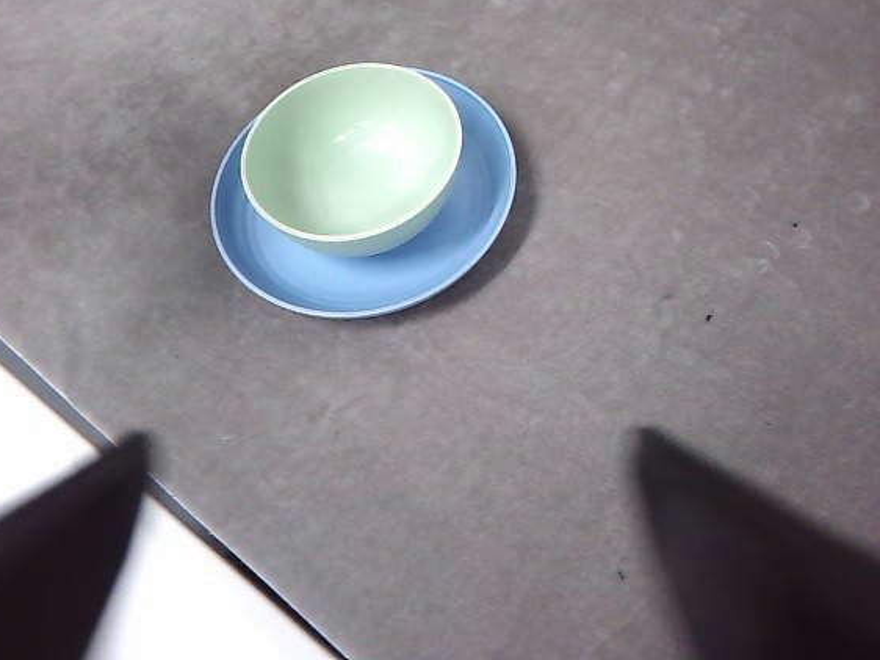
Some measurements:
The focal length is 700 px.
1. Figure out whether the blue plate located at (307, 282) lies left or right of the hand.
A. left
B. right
A. left
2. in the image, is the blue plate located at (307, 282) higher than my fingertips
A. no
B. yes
B. yes
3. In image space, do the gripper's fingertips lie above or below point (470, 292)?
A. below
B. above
A. below
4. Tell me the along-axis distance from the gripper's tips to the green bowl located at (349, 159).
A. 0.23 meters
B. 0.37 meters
B. 0.37 meters
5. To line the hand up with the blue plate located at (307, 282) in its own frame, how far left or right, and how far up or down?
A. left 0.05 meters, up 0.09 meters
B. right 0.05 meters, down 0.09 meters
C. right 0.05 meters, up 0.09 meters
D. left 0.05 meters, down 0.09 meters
D. left 0.05 meters, down 0.09 meters
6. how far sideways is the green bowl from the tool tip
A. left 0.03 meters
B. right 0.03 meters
A. left 0.03 meters
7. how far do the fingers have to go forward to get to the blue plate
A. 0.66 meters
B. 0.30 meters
B. 0.30 meters
